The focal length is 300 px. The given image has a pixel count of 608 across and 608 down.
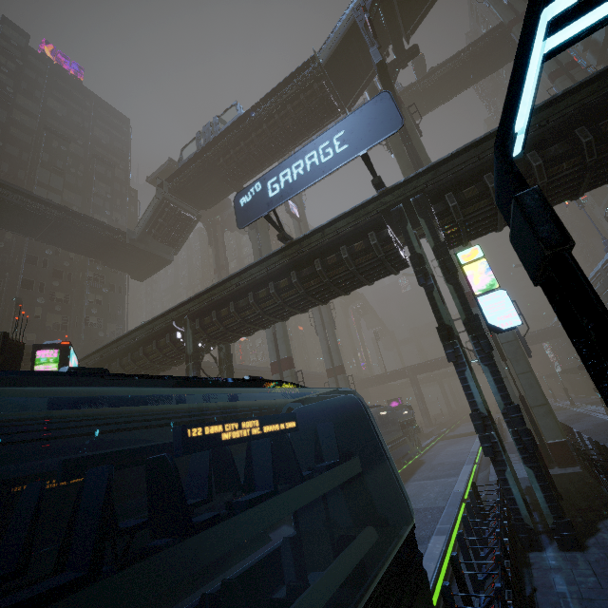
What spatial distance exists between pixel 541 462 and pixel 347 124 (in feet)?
49.4

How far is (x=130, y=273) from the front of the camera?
37531 mm

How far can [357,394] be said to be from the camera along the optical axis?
68375mm

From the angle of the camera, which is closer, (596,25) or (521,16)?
(596,25)

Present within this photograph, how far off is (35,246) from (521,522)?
149ft

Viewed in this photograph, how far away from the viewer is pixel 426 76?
38656 mm

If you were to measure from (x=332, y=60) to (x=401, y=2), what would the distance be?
6804mm

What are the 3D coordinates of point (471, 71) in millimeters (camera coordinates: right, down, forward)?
(21235, -29416, 38500)

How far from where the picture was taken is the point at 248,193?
545 inches

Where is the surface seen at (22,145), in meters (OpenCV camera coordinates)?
(-34.98, -19.64, 37.75)

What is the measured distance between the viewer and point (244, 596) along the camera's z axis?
4320 millimetres

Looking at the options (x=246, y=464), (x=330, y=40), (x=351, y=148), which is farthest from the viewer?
(x=330, y=40)

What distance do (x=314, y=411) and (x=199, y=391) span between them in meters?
3.92

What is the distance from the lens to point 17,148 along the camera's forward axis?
122ft

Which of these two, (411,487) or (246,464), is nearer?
(246,464)

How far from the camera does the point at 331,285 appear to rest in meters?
14.1

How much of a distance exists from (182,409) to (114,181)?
127ft

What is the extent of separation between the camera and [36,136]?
130 ft

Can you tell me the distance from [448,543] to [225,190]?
32909 mm

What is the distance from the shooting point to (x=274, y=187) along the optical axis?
13.0 meters

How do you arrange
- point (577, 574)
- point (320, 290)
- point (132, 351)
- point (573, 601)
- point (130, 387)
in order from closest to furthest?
1. point (130, 387)
2. point (573, 601)
3. point (577, 574)
4. point (320, 290)
5. point (132, 351)

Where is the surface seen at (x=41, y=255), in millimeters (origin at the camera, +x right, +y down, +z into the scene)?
(-29108, -5422, 33688)

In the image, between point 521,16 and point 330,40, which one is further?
point 521,16
